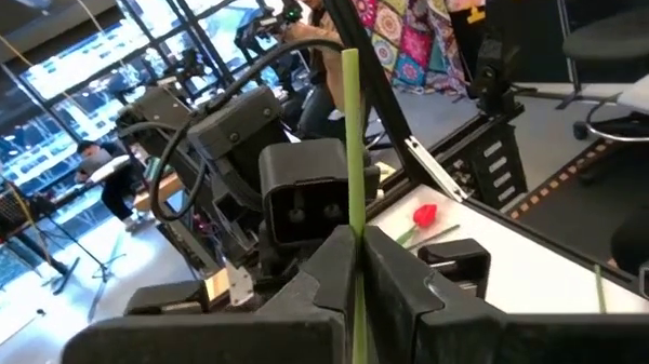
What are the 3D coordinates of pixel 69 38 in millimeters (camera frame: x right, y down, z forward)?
(-2734, -1543, 3736)

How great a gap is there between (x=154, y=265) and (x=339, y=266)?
340.6 centimetres

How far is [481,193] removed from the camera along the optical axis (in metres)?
0.77

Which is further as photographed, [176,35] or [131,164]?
[176,35]

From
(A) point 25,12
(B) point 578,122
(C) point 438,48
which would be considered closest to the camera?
(B) point 578,122

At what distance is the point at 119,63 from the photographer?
3906mm

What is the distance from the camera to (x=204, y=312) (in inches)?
6.52

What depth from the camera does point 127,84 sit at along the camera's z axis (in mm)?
3979

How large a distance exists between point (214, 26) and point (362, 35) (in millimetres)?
3756

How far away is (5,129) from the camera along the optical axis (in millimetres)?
3621

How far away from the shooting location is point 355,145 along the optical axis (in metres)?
0.10

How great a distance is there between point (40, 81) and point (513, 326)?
4878 mm

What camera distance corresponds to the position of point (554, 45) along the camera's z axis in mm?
2125

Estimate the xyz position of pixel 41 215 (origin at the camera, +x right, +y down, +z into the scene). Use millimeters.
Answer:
(-2743, 326, 3369)

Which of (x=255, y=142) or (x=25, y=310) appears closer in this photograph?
(x=255, y=142)

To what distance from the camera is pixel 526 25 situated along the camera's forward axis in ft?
7.13

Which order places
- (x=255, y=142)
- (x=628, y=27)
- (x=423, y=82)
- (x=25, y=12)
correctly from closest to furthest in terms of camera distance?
(x=255, y=142)
(x=628, y=27)
(x=423, y=82)
(x=25, y=12)

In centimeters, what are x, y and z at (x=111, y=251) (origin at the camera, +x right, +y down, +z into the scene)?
(-226.7, 73.9, 371.1)

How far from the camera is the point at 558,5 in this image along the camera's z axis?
1.94m

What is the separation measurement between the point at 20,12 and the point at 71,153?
149.9 centimetres

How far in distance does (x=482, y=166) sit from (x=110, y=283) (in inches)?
137.15

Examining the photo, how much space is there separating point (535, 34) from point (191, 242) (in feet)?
7.96

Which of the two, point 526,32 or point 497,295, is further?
point 526,32
